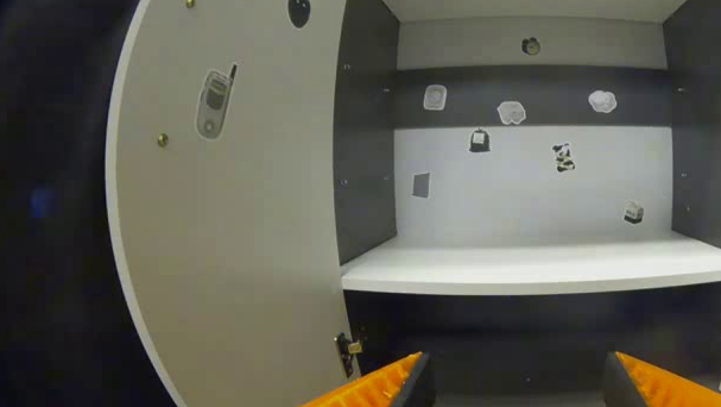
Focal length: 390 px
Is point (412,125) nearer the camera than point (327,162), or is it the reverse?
Point (327,162)
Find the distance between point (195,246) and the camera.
Approx. 22.7cm
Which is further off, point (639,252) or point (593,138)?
Point (593,138)
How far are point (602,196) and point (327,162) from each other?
Approx. 45.8cm
